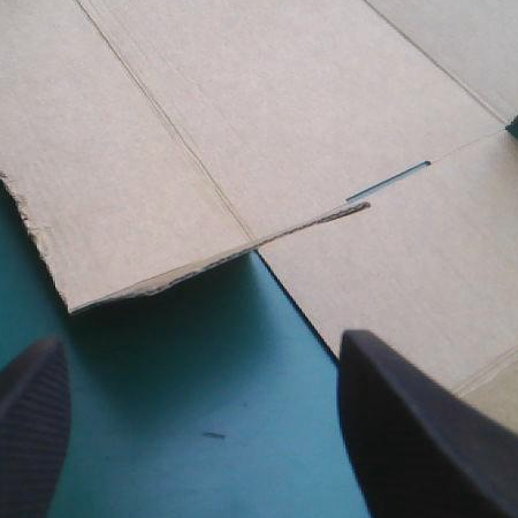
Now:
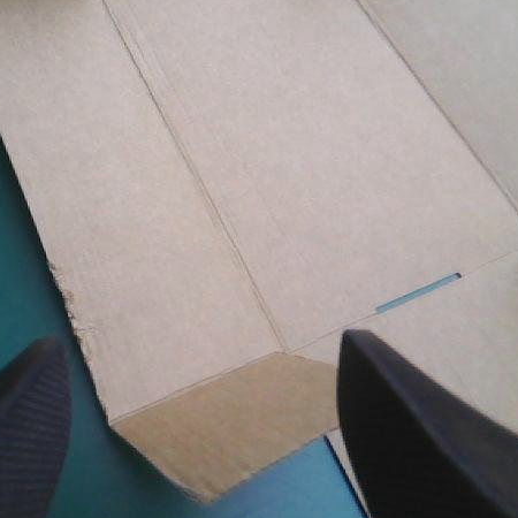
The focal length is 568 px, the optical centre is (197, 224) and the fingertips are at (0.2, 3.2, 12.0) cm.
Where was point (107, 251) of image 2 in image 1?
[60, 160]
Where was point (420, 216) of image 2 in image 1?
[382, 115]
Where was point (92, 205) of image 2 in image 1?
[43, 122]
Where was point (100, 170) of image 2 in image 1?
[50, 93]
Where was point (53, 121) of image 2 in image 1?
out of view
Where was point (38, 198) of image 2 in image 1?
out of view
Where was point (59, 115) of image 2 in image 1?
[5, 48]
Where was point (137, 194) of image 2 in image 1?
[90, 112]
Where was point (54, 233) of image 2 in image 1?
[4, 145]
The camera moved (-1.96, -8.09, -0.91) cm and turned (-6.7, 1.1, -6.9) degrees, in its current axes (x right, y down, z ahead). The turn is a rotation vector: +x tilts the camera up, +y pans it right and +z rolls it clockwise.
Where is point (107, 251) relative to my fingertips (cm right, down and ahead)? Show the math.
Same point in image 1: (60, 160)
Lens distortion: small
With the camera's turn undone = (60, 160) rotated by (6.7, -1.1, 6.9) degrees = (58, 74)
Disparity in y = 74 - 251 = -177 px
Pixels from centre = 74 - 224 = -150 px
Depth = (focal length × move down - pixels from centre × move ahead) / disparity = (568 × (-8.09) - (-150) × (-0.91)) / (-177) = (-4595.12 - 136.5) / (-177) = -4731.62 / (-177) = 26.7 cm
Right of the camera = (x - centre x) × depth / focal length = (107 - 197) × 26.7 / 568 = -4.2 cm
Down from the camera = (y - centre y) × depth / focal length = (251 - 224) × 26.7 / 568 = 1.3 cm
From the fingertips = (right, down, depth) - fingertips = (-4.2, 1.3, 26.7) - (0.2, 3.2, 12.0) = (-4.4, -1.9, 14.7) cm
Between the fingers? no
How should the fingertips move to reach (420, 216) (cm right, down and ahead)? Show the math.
Same point in image 1: (382, 115)
Lens distortion: small
With the camera's turn undone = (382, 115) rotated by (6.7, -1.1, 6.9) degrees = (391, 69)
Disparity in y = 69 - 216 = -147 px
Pixels from centre = 69 - 224 = -155 px
Depth = (focal length × move down - pixels from centre × move ahead) / disparity = (568 × (-8.09) - (-155) × (-0.91)) / (-147) = (-4595.12 - 141.05) / (-147) = -4736.17 / (-147) = 32.2 cm
Right of the camera ≈ 12.5 cm
Down from the camera ≈ -0.4 cm
From the fingertips = (right, down, depth) - fingertips = (12.5, -0.4, 32.2) - (0.2, 3.2, 12.0) = (12.3, -3.6, 20.2) cm
Between the fingers? no
